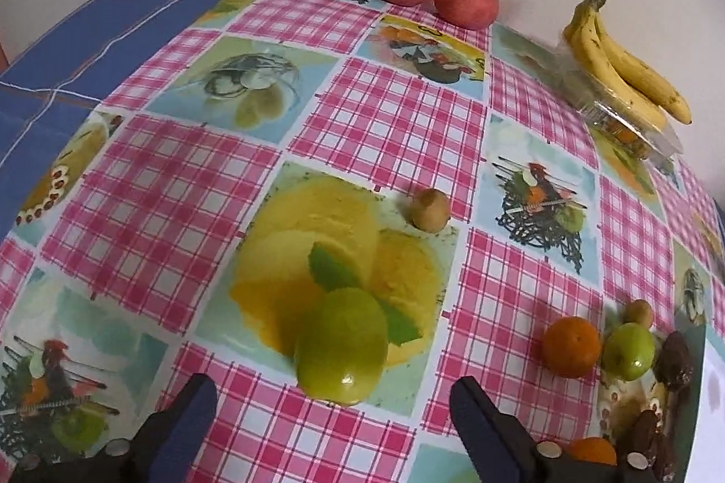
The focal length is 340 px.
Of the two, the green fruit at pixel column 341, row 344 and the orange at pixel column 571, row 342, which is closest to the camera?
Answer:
The green fruit
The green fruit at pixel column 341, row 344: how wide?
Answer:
1.4 in
